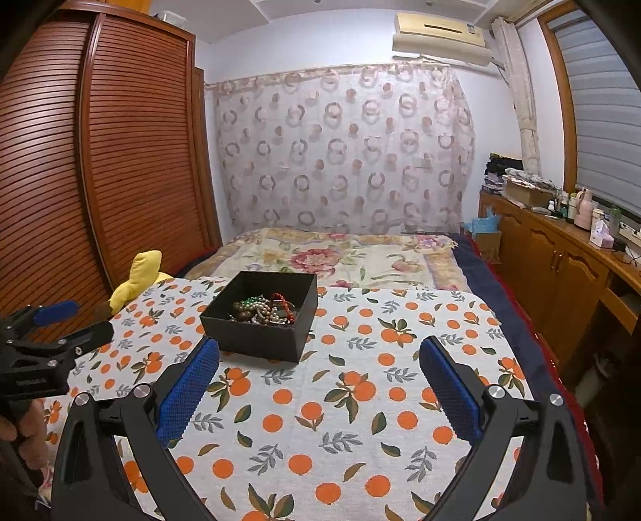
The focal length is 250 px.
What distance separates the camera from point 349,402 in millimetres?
229

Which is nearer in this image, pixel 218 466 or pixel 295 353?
pixel 218 466

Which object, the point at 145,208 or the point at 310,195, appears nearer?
the point at 145,208

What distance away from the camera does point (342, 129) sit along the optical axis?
5.982 ft

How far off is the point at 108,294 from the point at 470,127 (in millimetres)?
2650

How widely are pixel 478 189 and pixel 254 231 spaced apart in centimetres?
194.6

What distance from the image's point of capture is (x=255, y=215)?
2.27 metres

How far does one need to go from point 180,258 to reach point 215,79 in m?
1.92

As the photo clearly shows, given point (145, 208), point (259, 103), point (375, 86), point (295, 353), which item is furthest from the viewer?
point (259, 103)

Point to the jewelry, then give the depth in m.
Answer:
[265, 311], 0.331 m

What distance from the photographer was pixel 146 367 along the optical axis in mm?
266

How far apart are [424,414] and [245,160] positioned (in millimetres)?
2323

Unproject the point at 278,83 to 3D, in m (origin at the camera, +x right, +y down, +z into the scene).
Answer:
(-0.360, -1.642, 1.696)

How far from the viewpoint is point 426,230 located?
80.82 inches

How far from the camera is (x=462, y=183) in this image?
70.36 inches

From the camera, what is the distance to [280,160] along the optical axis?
2.01m

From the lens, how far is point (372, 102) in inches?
65.81

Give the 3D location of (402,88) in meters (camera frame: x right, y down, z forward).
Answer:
(0.697, -1.516, 1.559)
